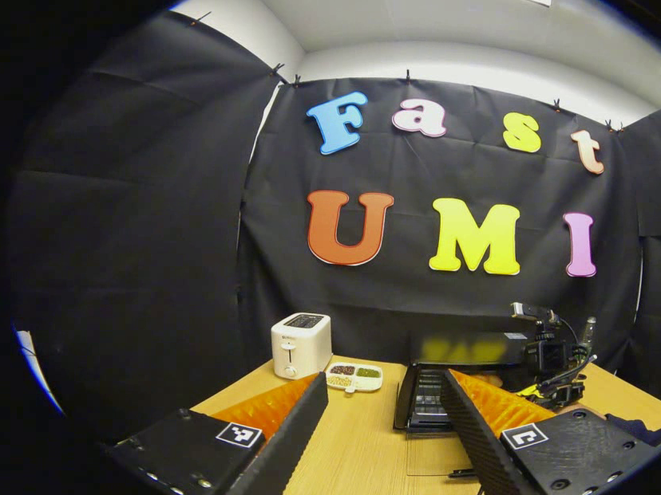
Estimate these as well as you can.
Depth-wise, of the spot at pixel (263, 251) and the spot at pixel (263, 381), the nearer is the spot at pixel (263, 381).
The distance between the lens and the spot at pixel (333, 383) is 52.1 cm.
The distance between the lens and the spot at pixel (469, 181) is 80.0 cm.
